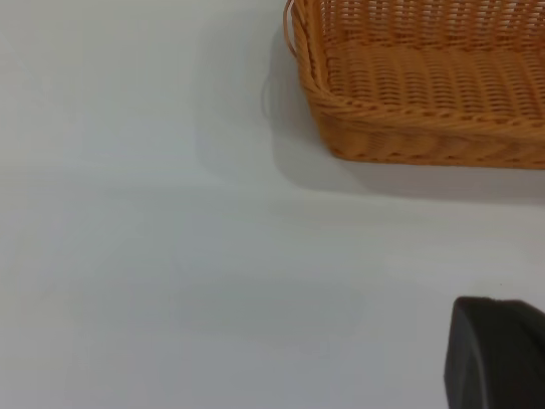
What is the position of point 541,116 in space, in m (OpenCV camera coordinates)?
(0.249, -0.082, 0.578)

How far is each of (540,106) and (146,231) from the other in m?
0.380

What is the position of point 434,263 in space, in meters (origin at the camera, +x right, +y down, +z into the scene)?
(0.128, 0.047, 0.491)

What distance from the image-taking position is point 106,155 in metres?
0.531

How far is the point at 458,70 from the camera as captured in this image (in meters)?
0.597

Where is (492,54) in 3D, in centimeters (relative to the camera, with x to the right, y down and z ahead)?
(21.4, -14.6, 60.9)

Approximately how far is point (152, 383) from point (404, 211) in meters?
0.244

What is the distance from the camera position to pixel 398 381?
43.7cm

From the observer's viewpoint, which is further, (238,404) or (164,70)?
(164,70)

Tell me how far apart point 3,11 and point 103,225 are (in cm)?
27.6

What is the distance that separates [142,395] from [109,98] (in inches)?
10.90

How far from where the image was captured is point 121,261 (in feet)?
1.545

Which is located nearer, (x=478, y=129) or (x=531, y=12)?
(x=478, y=129)

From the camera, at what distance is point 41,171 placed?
1.695ft

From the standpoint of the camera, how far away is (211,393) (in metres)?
0.418

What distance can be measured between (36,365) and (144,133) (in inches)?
8.58

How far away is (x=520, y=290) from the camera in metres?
0.488

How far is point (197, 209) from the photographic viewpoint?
50.4cm

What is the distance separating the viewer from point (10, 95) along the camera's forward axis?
0.560 meters

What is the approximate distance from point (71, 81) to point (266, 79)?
181 mm
